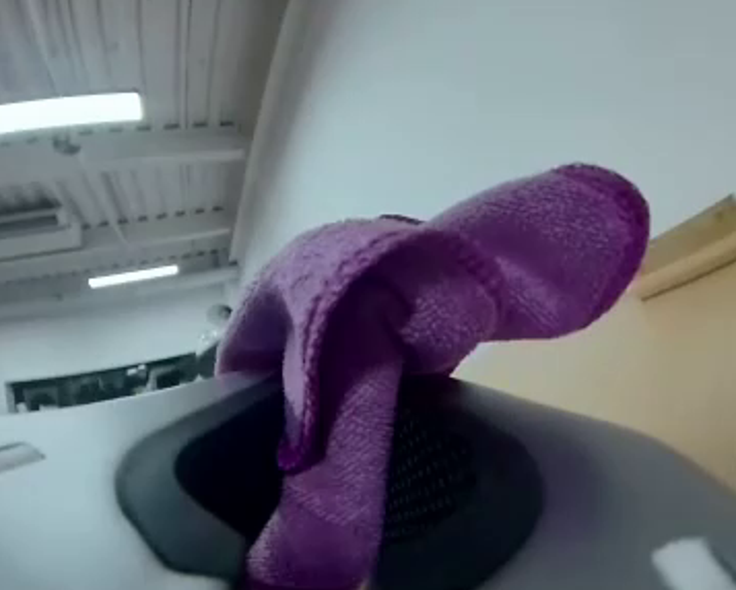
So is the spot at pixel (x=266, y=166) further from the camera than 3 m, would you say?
no
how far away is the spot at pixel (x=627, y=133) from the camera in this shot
0.49 m
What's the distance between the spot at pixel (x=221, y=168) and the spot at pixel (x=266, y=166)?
0.93 m
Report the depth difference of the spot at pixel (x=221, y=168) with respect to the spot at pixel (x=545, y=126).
2.21 m
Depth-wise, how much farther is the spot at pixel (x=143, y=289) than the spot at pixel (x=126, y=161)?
2.02 m
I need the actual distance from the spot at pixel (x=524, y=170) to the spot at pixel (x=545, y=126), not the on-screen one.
0.12 m
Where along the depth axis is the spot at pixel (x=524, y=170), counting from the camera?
0.73 m
